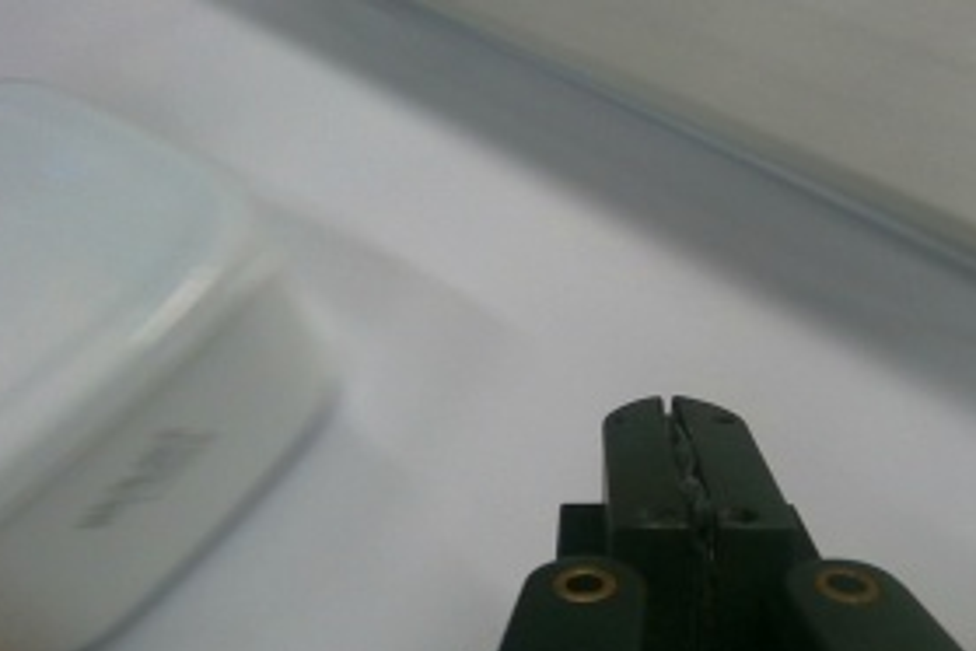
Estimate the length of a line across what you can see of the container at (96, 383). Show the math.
Actual size ≈ 12.3 cm
Opposite edges: (97, 113), (97, 638)
Size in the image = 638 - 113 = 525 px
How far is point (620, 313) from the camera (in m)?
0.220
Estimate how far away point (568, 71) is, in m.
0.276
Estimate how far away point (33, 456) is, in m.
0.131
